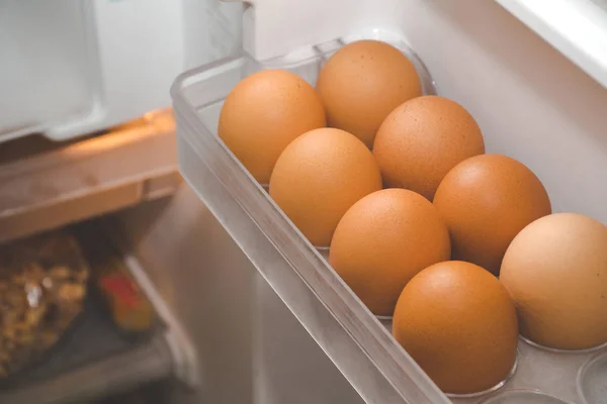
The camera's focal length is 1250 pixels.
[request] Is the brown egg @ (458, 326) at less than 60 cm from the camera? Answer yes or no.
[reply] yes
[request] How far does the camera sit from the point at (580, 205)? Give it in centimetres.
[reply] 50.3 cm
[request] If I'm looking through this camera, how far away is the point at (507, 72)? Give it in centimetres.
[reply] 52.2 cm
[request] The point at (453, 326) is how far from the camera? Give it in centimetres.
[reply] 43.8 cm
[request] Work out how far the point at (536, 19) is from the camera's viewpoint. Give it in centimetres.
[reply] 47.4 cm
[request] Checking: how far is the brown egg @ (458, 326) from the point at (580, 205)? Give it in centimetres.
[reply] 9.7 cm
